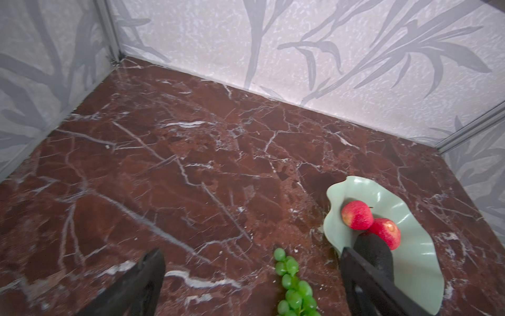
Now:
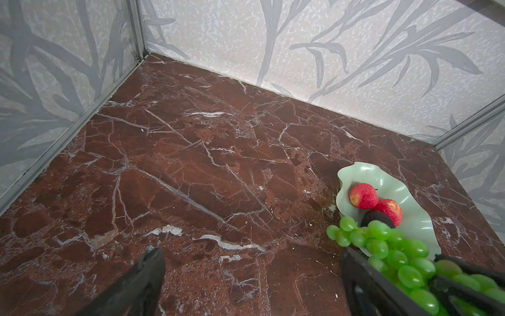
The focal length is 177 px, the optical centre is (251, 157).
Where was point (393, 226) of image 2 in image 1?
[389, 251]
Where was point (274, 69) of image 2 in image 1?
[262, 71]
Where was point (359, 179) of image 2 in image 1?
[353, 194]
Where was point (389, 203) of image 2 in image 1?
[385, 224]
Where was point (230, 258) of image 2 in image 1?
[199, 299]
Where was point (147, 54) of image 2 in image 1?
[123, 57]
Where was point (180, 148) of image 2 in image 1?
[150, 166]
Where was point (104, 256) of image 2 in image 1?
[44, 306]
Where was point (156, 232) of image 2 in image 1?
[112, 271]
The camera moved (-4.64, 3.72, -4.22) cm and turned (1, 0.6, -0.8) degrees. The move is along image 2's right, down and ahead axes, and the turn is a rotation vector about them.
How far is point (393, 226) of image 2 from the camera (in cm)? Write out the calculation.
Match in image 1: (389, 251)
Lens distortion: small, but non-square pixels can throw off triangulation
Estimated depth ≈ 35.3 cm
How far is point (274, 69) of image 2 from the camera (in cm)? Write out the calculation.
Match in image 1: (262, 71)
Lens distortion: small, but non-square pixels can throw off triangulation
Estimated depth ≈ 59.5 cm
